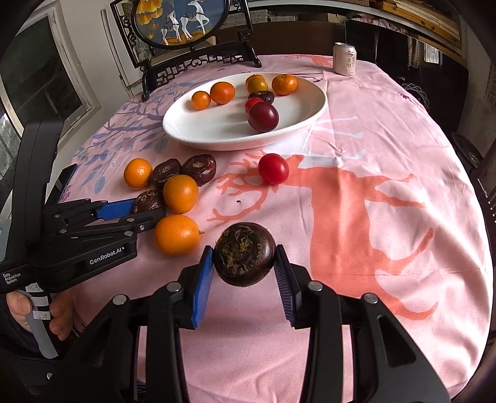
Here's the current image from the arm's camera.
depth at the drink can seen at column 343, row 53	0.32 m
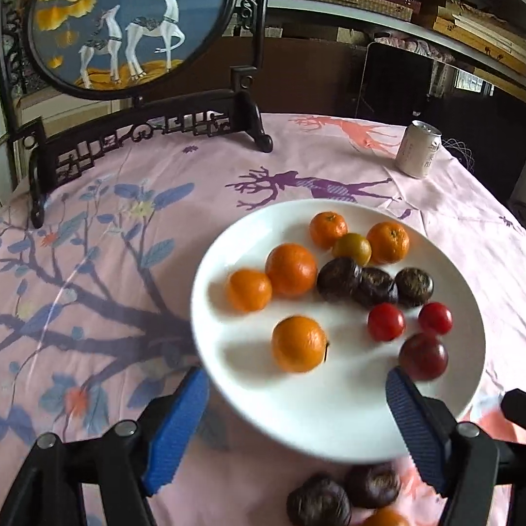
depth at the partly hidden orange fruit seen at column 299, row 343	0.19 m
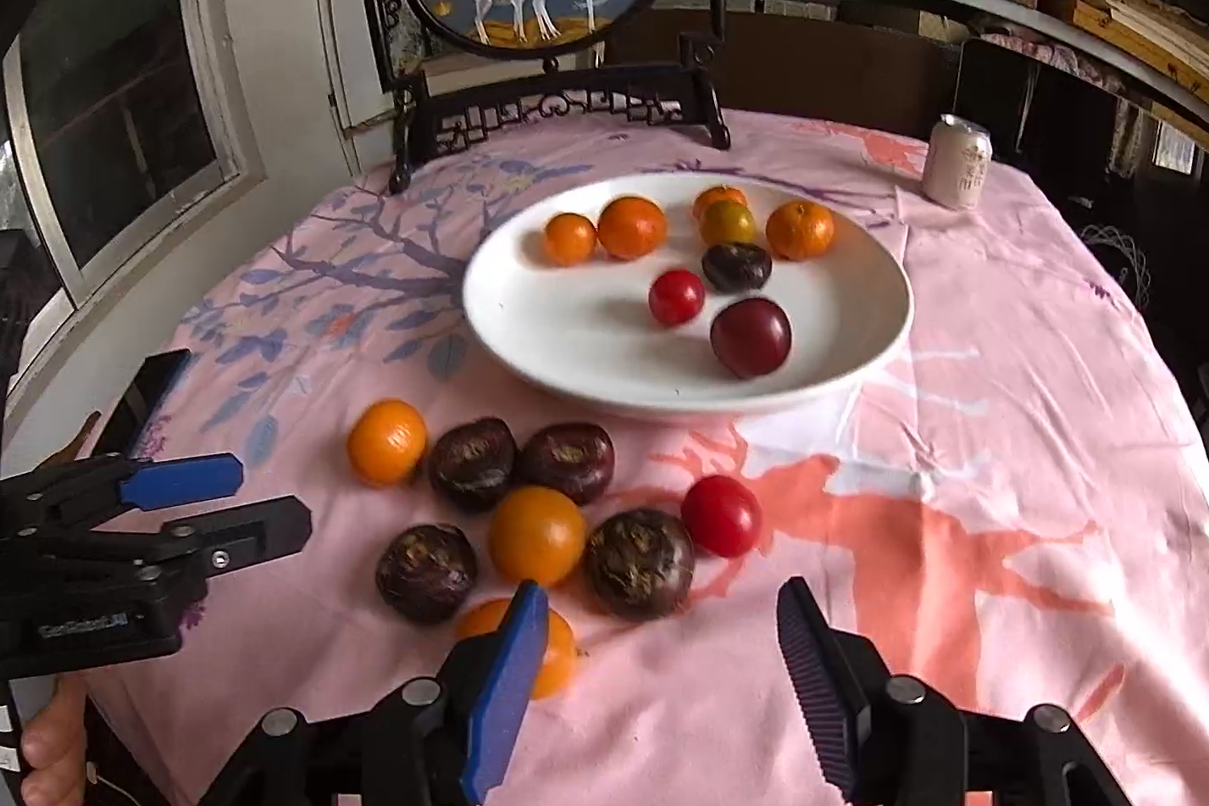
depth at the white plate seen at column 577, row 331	0.28 m
